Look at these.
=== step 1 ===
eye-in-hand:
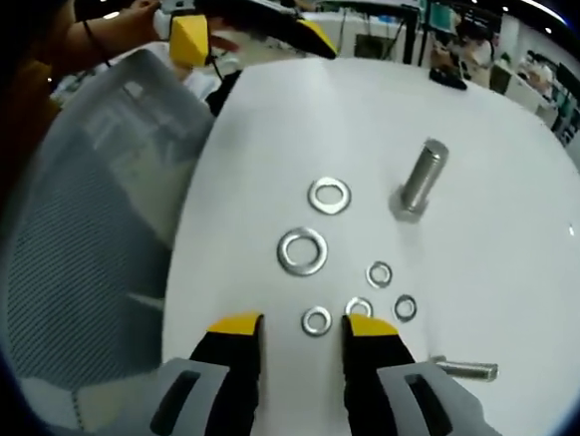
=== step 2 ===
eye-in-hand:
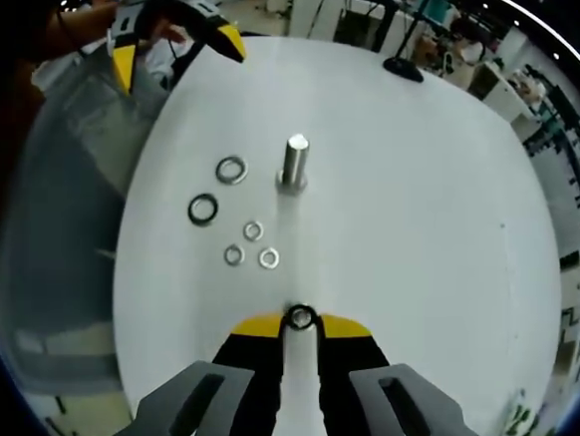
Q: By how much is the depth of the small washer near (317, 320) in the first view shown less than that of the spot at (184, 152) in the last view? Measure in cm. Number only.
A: 10.5
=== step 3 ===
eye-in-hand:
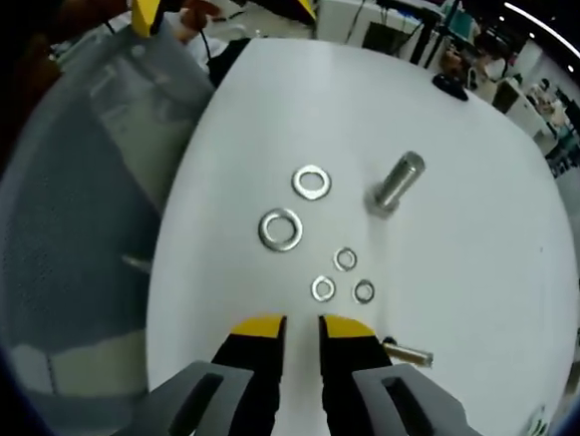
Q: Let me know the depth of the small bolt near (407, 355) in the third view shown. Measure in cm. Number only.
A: 9.6
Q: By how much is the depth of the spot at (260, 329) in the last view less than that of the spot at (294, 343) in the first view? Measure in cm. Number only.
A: 3.0
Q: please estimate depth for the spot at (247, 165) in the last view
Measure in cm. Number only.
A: 19.3
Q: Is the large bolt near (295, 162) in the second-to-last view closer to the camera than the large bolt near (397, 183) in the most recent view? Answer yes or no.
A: no
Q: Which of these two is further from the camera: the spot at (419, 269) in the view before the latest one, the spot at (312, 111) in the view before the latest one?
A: spot at (312, 111) in the view before the latest one
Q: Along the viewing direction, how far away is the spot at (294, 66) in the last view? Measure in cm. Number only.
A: 28.4
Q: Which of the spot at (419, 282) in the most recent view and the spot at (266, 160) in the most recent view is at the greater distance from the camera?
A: spot at (266, 160) in the most recent view
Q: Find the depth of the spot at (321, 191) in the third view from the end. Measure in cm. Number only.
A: 17.3
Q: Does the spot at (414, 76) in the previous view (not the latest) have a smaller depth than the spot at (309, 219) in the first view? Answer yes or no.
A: no
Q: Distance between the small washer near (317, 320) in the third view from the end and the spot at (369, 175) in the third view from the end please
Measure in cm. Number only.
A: 12.9
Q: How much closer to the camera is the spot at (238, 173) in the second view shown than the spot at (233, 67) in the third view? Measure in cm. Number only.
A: 6.3
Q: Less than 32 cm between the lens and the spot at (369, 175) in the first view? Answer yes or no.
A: yes
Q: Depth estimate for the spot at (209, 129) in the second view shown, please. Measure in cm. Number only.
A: 24.0
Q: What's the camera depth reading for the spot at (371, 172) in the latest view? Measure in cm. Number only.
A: 19.5
